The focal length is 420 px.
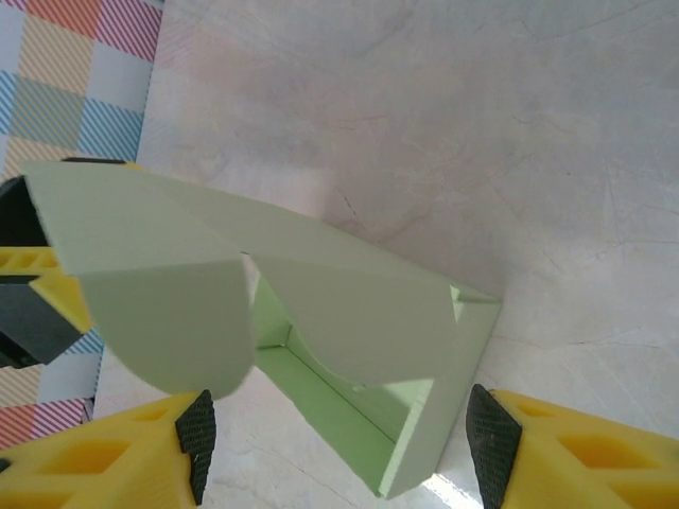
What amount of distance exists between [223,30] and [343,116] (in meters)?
0.264

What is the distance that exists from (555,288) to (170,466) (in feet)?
0.558

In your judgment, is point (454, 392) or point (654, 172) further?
point (454, 392)

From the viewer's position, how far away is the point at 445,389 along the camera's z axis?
7.45 inches

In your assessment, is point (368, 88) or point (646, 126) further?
point (368, 88)

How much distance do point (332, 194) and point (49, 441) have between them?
9.81 inches

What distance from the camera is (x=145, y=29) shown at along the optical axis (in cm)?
67.9

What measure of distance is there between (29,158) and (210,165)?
14.52 inches

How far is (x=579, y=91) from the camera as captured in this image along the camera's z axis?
0.184 metres

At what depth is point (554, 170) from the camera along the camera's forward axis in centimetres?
18.9

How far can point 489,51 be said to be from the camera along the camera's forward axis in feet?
0.718

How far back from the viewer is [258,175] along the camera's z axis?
380 mm

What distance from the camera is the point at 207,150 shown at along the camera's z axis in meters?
0.467

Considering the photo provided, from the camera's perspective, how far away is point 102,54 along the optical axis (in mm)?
650

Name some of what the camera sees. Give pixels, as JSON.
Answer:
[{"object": "open box", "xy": [350, 308]}]

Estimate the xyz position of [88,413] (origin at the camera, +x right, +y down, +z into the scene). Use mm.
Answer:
(-441, 282, 741)

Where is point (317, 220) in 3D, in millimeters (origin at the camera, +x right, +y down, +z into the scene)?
(-12, -26, 306)

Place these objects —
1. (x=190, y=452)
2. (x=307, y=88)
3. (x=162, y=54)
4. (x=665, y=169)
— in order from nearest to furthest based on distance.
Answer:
(x=190, y=452) → (x=665, y=169) → (x=307, y=88) → (x=162, y=54)
